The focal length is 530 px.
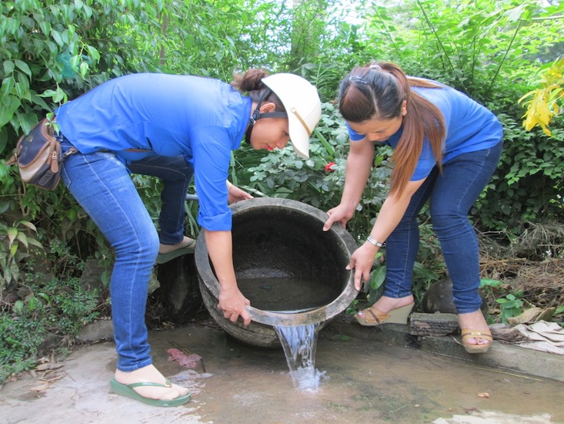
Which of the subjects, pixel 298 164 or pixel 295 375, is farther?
pixel 298 164

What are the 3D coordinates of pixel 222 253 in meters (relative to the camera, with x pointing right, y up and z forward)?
(-0.25, -0.17, 2.22)

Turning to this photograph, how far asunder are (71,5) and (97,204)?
2.91 ft

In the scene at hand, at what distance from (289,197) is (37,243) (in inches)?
67.0

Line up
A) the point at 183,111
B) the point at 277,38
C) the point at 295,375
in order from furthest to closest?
the point at 277,38, the point at 295,375, the point at 183,111

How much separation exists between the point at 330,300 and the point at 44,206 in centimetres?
169

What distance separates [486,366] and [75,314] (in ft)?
7.33

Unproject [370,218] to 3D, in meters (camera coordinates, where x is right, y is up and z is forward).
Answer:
(0.63, -0.05, 3.77)

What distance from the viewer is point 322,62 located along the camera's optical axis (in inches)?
194

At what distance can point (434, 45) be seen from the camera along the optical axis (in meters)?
4.66

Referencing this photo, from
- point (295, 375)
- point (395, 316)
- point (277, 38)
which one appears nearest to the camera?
point (295, 375)

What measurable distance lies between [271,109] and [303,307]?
4.49 feet

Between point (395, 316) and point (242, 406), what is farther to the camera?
point (395, 316)

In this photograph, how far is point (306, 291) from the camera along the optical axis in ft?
11.1

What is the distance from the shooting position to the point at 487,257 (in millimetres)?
4115

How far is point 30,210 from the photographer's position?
8.92 ft

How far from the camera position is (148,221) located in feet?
7.30

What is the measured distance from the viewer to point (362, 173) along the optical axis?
2.89 meters

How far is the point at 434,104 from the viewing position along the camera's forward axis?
243 cm

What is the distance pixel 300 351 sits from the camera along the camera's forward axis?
2.60 metres

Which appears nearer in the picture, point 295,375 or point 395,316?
point 295,375

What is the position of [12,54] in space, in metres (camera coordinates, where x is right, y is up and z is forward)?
(-1.17, 0.69, 2.28)

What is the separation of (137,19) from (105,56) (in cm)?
26
